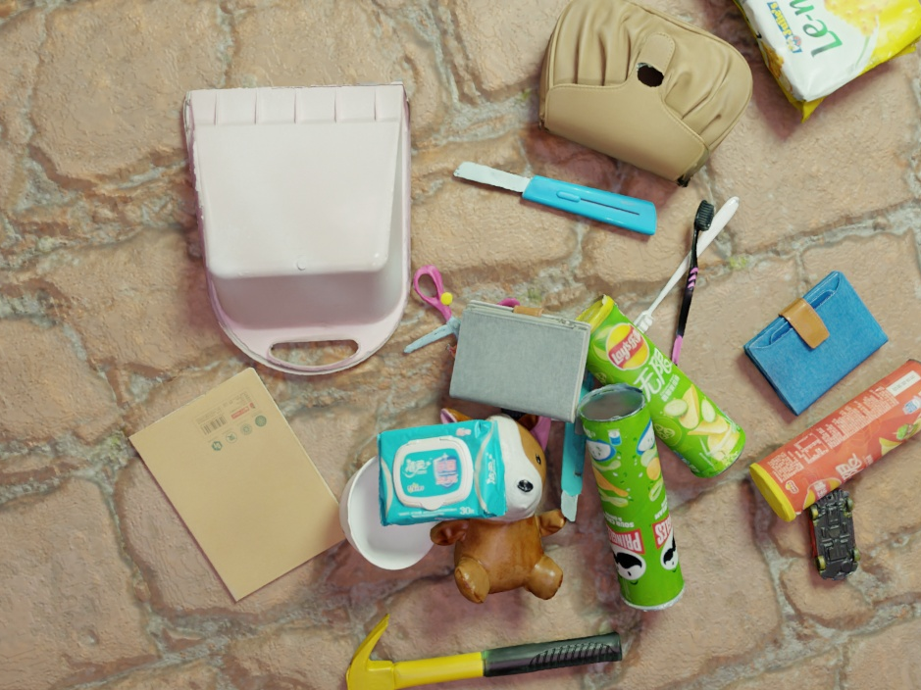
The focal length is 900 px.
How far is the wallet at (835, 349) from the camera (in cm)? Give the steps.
Endpoints: (767, 382), (863, 302)
Physical span ≈ 13.5 cm
Span in pixels = √((863 - 767)² + (382 - 302)²) = 125 px
Distance = focal length × physical span / span in pixels = 900 × 13.5 / 125 = 97.2 cm
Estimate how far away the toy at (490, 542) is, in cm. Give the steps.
Endpoints: (497, 415), (497, 593)
Physical span ≈ 18.2 cm
Span in pixels = 593 - 415 = 178 px
Distance = focal length × physical span / span in pixels = 900 × 18.2 / 178 = 92.0 cm
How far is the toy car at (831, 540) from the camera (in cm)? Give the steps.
Endpoints: (829, 492), (838, 580)
Physical span ≈ 9.9 cm
Span in pixels = √((838 - 829)² + (580 - 492)²) = 88 px
Distance = focal length × physical span / span in pixels = 900 × 9.9 / 88 = 101.2 cm
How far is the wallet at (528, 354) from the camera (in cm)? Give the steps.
Endpoints: (456, 347), (584, 373)
Physical span ≈ 13.2 cm
Span in pixels = √((584 - 456)² + (373 - 347)²) = 131 px
Distance = focal length × physical span / span in pixels = 900 × 13.2 / 131 = 90.7 cm
